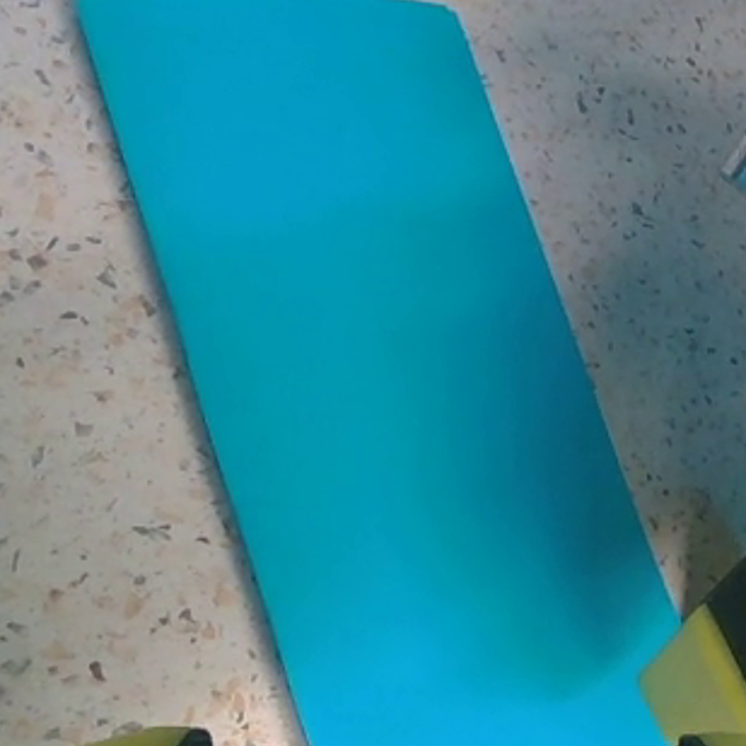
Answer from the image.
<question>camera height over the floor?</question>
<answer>0.175 m</answer>
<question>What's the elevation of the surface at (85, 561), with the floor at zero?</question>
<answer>0.000 m</answer>
